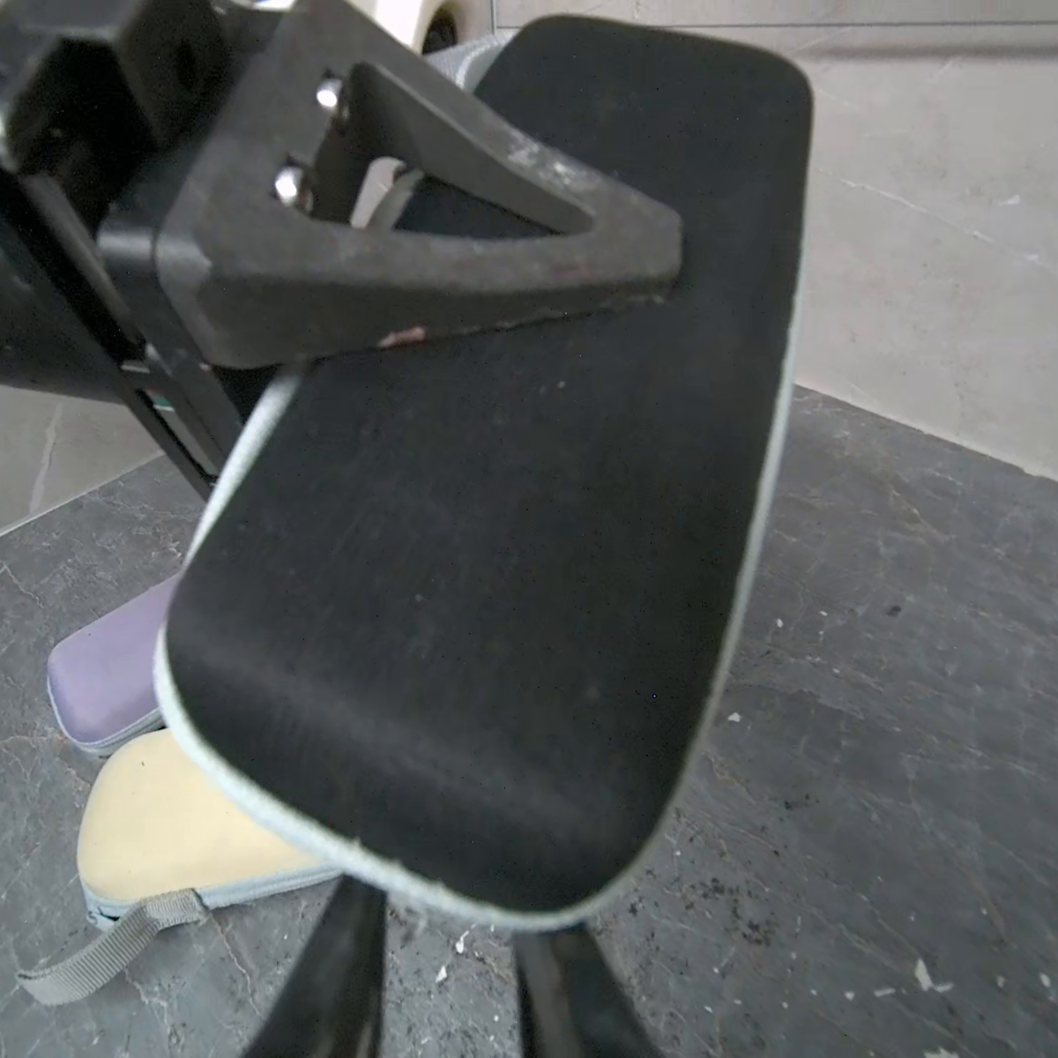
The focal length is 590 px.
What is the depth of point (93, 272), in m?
0.084
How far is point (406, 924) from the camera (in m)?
0.260
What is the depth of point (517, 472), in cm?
8.4
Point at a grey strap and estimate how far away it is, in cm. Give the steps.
Pixel: (62, 982)
Opposite edges: (32, 996), (199, 899)
Apparent span = √((199 - 32)² + (996 - 899)²) = 193 px
Physical span ≈ 7.8 cm
Distance from the camera = focal length × physical span / apparent span = 590 × 7.8 / 193 = 23.8 cm
